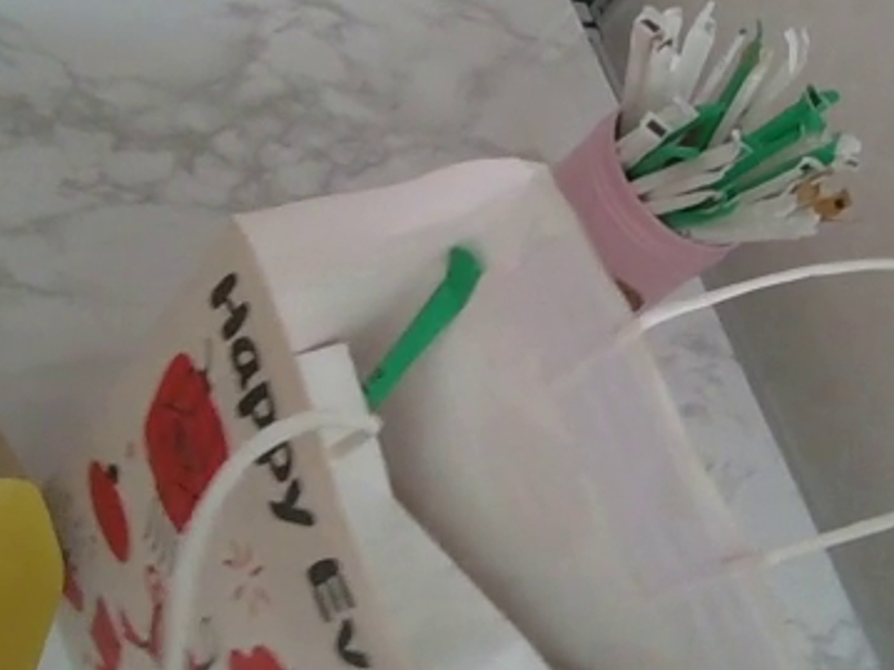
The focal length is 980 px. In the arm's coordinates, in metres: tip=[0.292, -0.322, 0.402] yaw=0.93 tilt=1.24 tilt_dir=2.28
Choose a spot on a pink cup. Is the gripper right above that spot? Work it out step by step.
Pink cup: at (648, 260)
Where the gripper would land: below the image
Error right in the image: about 0.224 m
Error up in the image: about 0.280 m
Image right, in the arm's axes = (cos(yaw), sin(yaw)) = (cos(0.93), sin(0.93)) = (0.598, 0.802)
Image up, in the arm's axes = (-sin(yaw), cos(yaw)) = (-0.802, 0.598)
Move = error right * image right + error up * image up = 0.224 * (0.598, 0.802) + 0.280 * (-0.802, 0.598) = (-0.091, 0.347) m
New position = tip + move = (0.292, -0.322) + (-0.091, 0.347) = (0.201, 0.025) m
Length of the move = sqrt((-0.091)^2 + 0.347^2) = 0.359 m
Lined up (within 0.02 m)? 0.359 >= 0.02, so no
